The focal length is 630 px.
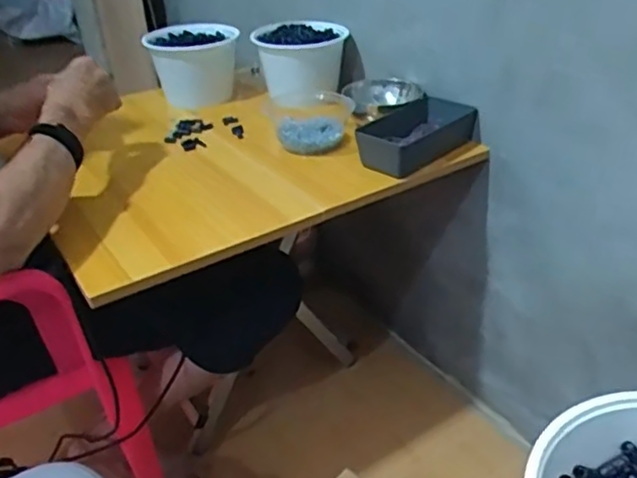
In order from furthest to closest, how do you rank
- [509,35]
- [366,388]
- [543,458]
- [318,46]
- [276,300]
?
[366,388] → [318,46] → [276,300] → [509,35] → [543,458]

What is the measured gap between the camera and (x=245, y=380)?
123.4 cm

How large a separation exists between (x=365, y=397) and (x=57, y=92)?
76.7cm

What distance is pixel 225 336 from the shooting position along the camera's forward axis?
889 millimetres

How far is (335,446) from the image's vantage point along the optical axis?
1.151 metres

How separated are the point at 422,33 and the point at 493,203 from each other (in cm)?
28.3

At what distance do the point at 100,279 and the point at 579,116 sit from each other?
60.3cm

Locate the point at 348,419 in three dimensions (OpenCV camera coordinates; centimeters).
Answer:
(5.7, 34.0, 119.0)

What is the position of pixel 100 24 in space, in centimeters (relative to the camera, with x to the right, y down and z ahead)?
(-71.9, -70.5, 207.9)

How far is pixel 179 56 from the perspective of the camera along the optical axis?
3.558 ft

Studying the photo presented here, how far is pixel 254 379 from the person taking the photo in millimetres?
1238

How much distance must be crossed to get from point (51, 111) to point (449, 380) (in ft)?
2.817

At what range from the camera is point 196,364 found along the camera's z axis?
35.84 inches

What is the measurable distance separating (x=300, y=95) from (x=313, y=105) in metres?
0.028

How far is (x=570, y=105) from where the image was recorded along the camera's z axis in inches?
30.83

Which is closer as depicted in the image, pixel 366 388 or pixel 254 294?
pixel 254 294

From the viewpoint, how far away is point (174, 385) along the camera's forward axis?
91.9 centimetres

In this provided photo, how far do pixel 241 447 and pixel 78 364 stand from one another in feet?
1.300

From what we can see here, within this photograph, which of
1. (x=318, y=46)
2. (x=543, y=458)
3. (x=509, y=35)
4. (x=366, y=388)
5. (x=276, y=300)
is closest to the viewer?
(x=543, y=458)

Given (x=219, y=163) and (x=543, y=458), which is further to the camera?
(x=219, y=163)

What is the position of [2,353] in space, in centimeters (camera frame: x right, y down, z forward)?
(-39.4, 14.3, 78.8)

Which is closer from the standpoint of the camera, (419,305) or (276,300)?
(276,300)

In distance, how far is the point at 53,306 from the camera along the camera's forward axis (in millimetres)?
763
